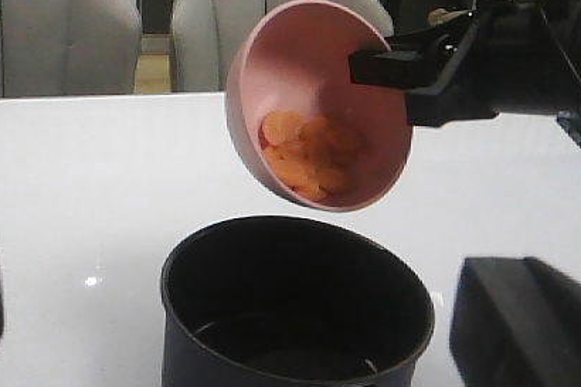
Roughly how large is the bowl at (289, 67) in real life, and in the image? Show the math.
Physical span ≈ 13.4 cm
Edge pixels: (281, 4), (348, 211)
Apparent span = √((348 − 281)² + (211 − 4)²) = 218 px
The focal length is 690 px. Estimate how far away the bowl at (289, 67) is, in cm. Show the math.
Depth = focal length × physical span ÷ apparent span = 690 × 13.4 ÷ 218 = 42.4 cm
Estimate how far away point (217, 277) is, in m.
0.507
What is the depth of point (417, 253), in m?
0.652
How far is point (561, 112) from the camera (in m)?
0.388
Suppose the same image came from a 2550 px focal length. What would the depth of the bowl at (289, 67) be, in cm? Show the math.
Depth = focal length × physical span ÷ apparent span = 2550 × 13.4 ÷ 218 = 156.7 cm
